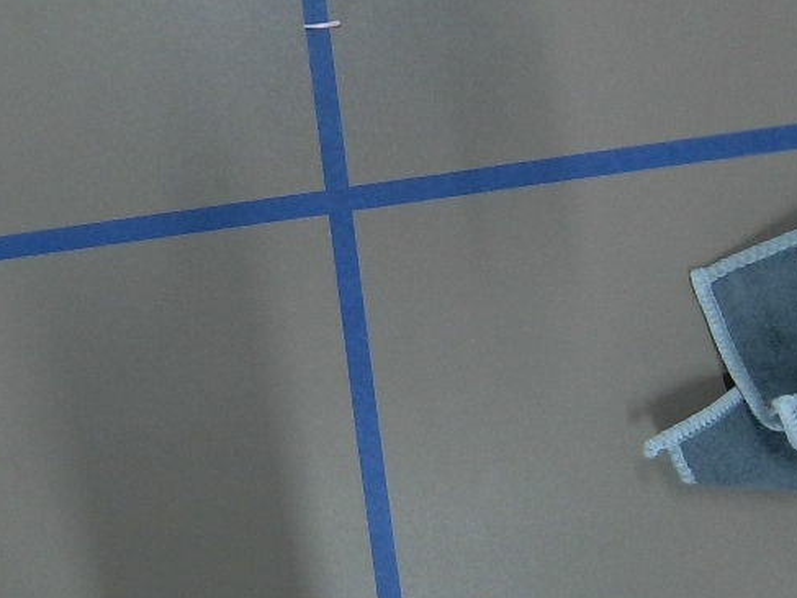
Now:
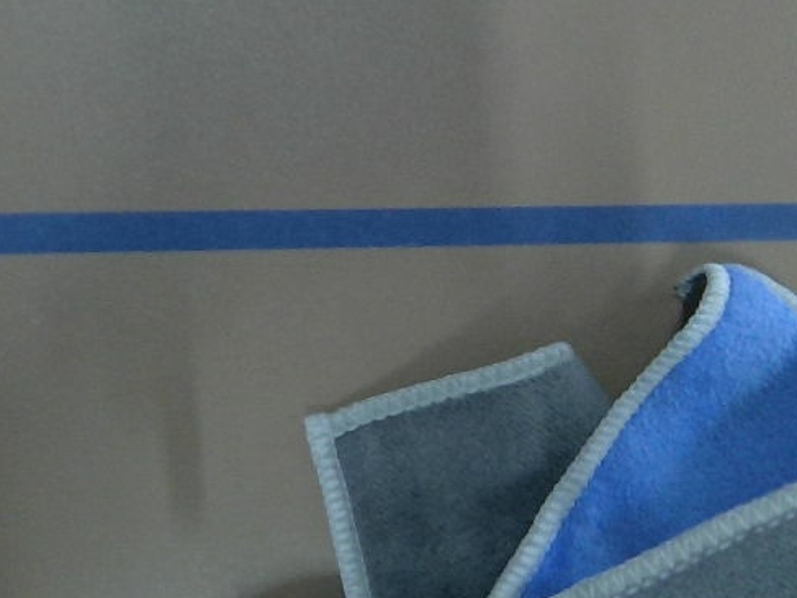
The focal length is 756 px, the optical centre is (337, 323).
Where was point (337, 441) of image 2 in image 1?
[713, 285]
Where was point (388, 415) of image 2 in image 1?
[747, 263]
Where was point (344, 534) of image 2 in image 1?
[726, 342]
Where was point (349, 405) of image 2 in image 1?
[718, 260]
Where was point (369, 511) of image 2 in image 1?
[740, 326]
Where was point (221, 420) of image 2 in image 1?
[636, 278]
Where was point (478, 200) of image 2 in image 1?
[790, 118]
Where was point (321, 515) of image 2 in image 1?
[706, 334]
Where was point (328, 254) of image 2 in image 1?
[693, 165]
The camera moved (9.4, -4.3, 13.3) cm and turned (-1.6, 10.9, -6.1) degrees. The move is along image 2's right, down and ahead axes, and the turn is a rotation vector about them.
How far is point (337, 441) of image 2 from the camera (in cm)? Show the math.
Match in image 1: (713, 285)
Lens distortion: small
Corrected for the turn = (713, 285) rotated by (1.6, -10.9, 6.1) degrees = (551, 297)
Disparity in x = 551 - 337 = 214 px
Pixels from centre = 551 - 337 = 214 px
Depth = (focal length * move right - pixels from centre * move ahead) / disparity = (756 * 9.4 - 214 * 13.3) / 214 = (7106.4 - 2846.2) / 214 = 4260.2 / 214 = 19.9 cm
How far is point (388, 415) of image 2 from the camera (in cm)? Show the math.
Match in image 1: (747, 263)
Lens distortion: small
Corrected for the turn = (747, 263) rotated by (1.6, -10.9, 6.1) degrees = (582, 281)
Disparity in x = 582 - 388 = 194 px
Pixels from centre = 582 - 337 = 245 px
Depth = (focal length * move right - pixels from centre * move ahead) / disparity = (756 * 9.4 - 245 * 13.3) / 194 = (7106.4 - 3258.5) / 194 = 3847.9 / 194 = 19.8 cm
